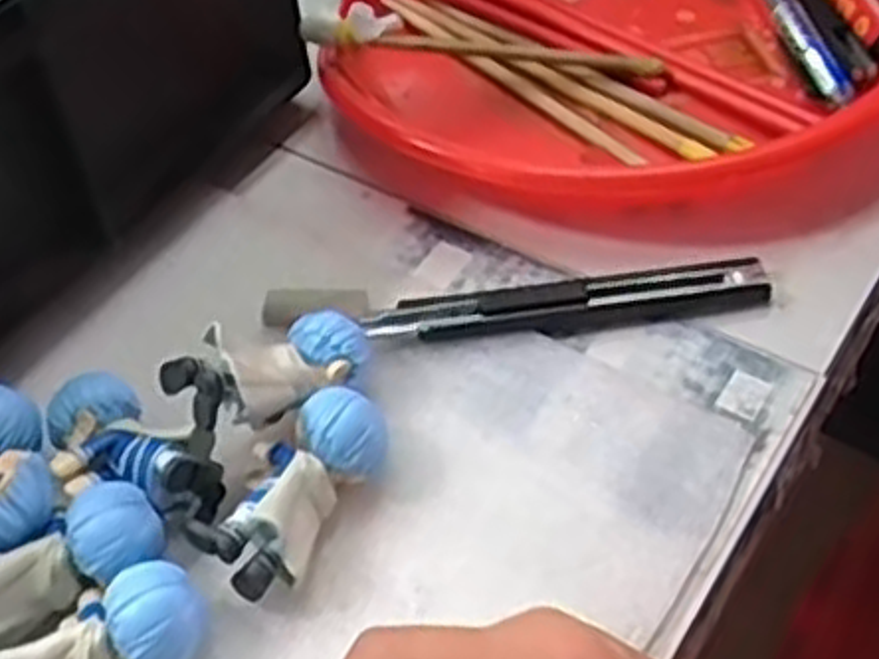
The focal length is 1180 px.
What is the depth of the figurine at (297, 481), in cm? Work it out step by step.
Endpoints: (380, 409), (231, 582)
True size ≈ 6.5 cm
Apparent size = √((380 − 231)² + (582 − 409)²) = 228 px
Depth = focal length × true size / apparent size = 1180 × 6.5 / 228 = 33.6 cm
